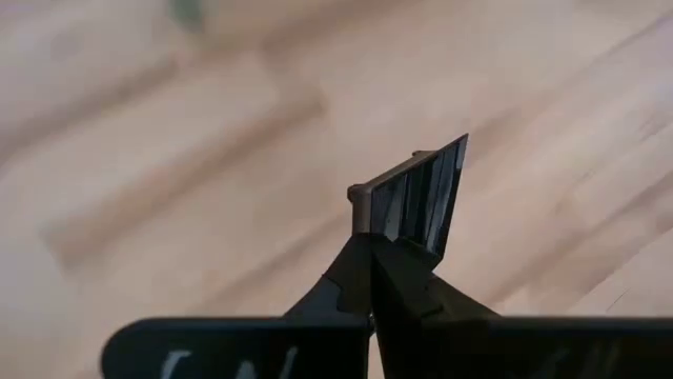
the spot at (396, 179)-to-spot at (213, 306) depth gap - 112 mm
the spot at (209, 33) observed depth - 225 mm
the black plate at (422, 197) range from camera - 135 mm
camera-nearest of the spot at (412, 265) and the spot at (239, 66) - the spot at (412, 265)
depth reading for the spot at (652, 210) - 327 mm
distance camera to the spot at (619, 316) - 325 mm
